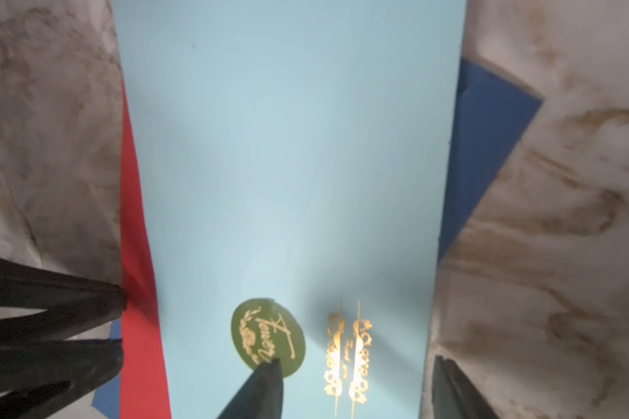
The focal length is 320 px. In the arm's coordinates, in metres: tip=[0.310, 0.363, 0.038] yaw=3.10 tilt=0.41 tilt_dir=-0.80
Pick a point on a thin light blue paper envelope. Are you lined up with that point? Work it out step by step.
Thin light blue paper envelope: at (290, 70)
Where the gripper would land: (370, 351)
Gap right in the picture ~ -0.023 m
Gap up in the picture ~ 0.084 m
Picture right, in the arm's axes = (cos(yaw), sin(yaw)) = (cos(3.10), sin(3.10)) = (-0.999, 0.042)
Picture up, in the arm's axes = (-sin(yaw), cos(yaw)) = (-0.042, -0.999)
Move = gap right * picture right + gap up * picture up = -0.023 * (-0.999, 0.042) + 0.084 * (-0.042, -0.999) = (0.019, -0.085) m
New position = tip + move = (0.310, 0.363) + (0.019, -0.085) = (0.329, 0.278) m
Distance to move = sqrt(0.019**2 + (-0.085)**2) = 0.087 m
Lined up (within 0.02 m)? 0.087 >= 0.02, so no
